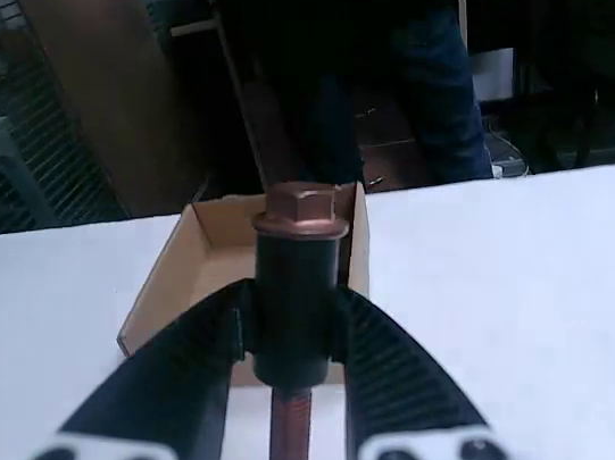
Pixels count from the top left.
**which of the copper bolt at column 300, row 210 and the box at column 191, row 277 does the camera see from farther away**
The box.

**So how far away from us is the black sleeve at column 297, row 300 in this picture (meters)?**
0.122 m.

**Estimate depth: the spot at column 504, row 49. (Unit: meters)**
2.059 m.

